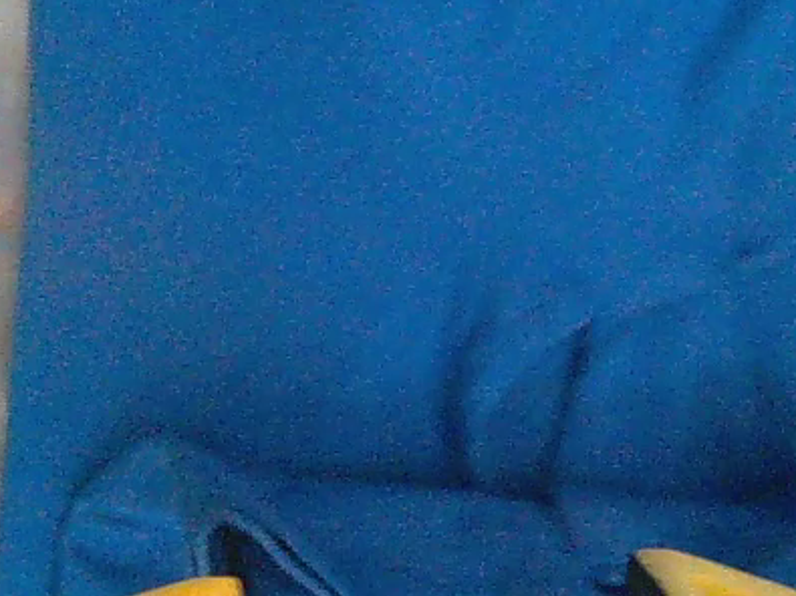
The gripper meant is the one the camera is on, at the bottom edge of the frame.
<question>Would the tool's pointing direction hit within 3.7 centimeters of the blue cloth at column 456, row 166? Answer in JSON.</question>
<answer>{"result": true}</answer>
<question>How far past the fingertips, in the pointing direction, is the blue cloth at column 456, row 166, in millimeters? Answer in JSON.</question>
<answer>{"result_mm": 112}</answer>
